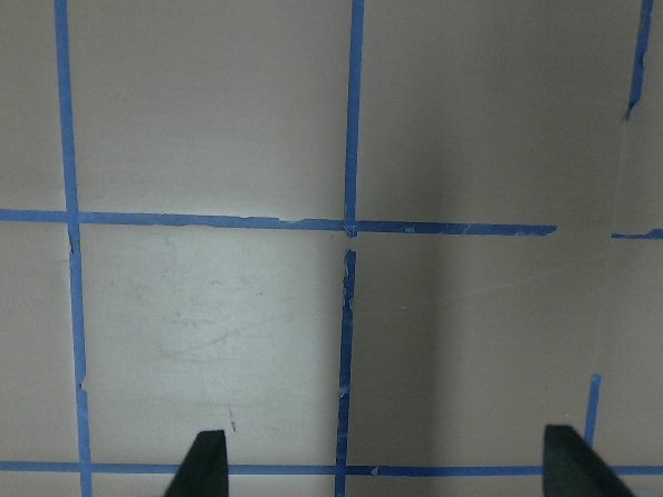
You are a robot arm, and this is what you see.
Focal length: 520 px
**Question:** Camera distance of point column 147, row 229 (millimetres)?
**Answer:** 458 mm.

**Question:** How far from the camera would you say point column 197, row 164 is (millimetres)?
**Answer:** 448 mm.

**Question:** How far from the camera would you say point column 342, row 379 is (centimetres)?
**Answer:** 48.9 cm.

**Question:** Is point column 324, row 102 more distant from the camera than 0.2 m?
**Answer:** Yes.

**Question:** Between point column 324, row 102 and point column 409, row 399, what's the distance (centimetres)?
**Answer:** 28.3 cm.

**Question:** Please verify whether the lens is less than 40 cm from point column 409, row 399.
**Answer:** No.

